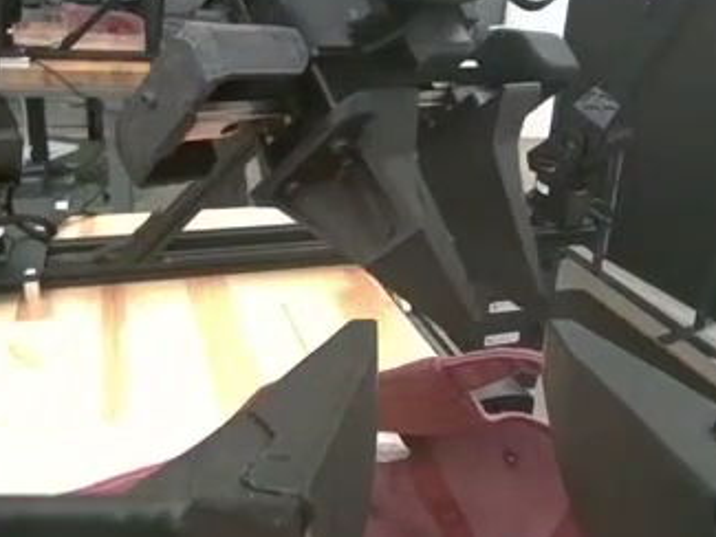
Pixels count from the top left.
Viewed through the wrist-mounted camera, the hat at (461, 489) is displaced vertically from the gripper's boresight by 15.0 cm down.
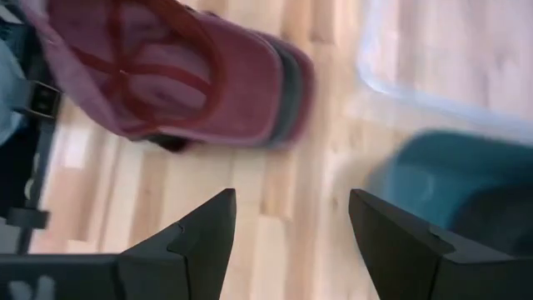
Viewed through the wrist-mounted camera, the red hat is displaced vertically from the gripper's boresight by 2.0 cm up.
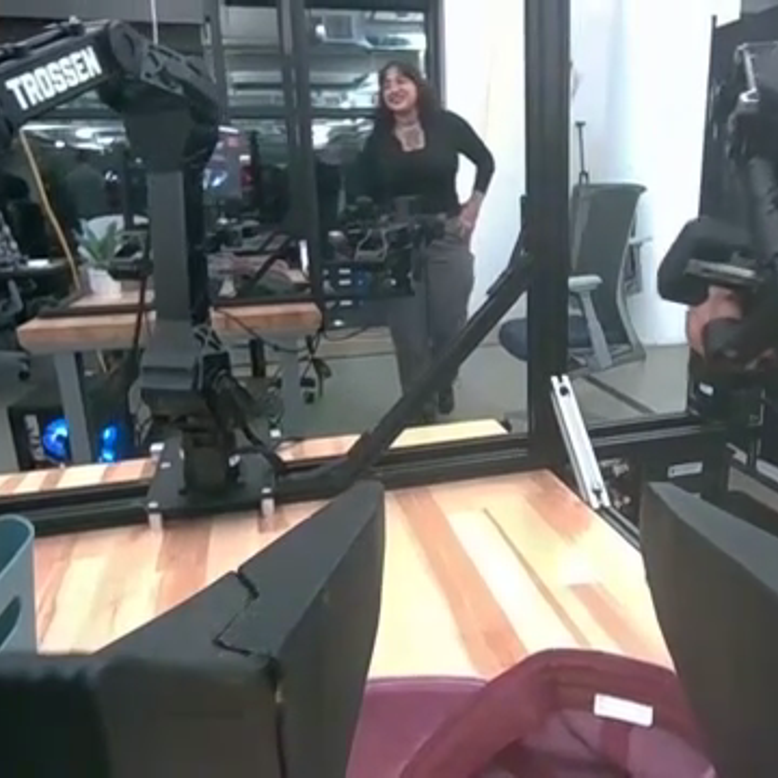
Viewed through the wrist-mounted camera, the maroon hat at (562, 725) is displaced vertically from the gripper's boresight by 23.8 cm down.
